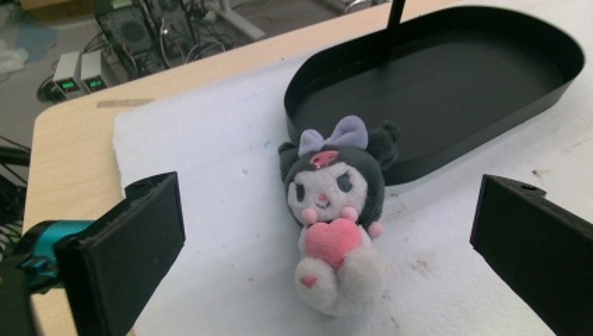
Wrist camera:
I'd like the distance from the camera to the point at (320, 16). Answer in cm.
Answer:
I'd estimate 172.6 cm.
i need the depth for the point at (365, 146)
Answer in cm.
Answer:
20.0 cm.
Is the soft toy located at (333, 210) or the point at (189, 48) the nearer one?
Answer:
That's the soft toy located at (333, 210).
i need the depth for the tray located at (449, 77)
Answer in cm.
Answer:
Maybe 30.9 cm.
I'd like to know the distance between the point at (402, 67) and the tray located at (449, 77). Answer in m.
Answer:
Around 0.048 m, point to point.
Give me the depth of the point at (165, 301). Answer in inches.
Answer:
About 7.4 in.
